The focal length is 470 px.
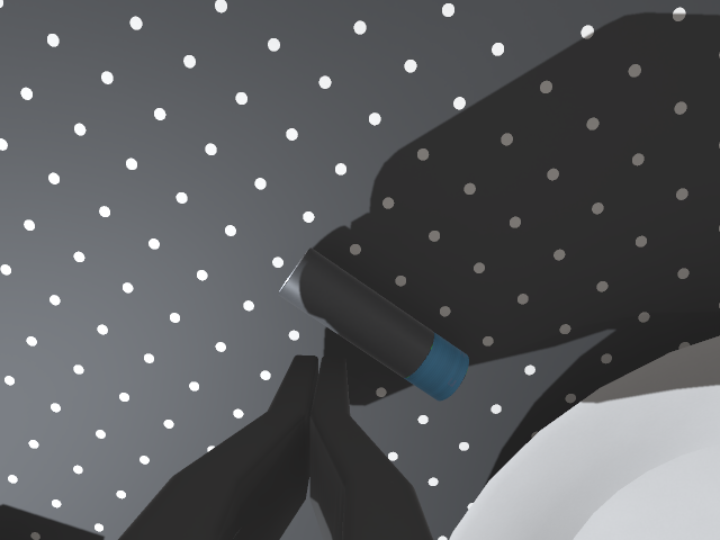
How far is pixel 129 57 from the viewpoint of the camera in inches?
4.43

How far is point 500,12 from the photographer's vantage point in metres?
0.109

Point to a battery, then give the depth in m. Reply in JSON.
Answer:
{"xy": [375, 325], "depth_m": 0.112}

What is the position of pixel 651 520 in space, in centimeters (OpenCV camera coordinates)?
(8.5, 7.2, 13.5)

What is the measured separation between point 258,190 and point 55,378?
8.1 cm

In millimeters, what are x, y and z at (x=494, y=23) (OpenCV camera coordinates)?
(31, -58, 109)

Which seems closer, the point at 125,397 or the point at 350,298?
the point at 350,298

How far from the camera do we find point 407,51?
11.1 cm

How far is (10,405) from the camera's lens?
0.444ft

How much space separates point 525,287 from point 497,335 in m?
0.015

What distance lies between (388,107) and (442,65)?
16mm

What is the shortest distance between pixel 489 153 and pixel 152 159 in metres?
0.085

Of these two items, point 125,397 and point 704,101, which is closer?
point 704,101

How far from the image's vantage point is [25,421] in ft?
0.448

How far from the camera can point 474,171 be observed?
0.384 feet

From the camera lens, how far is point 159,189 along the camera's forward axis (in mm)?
120

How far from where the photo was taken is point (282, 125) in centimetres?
11.5
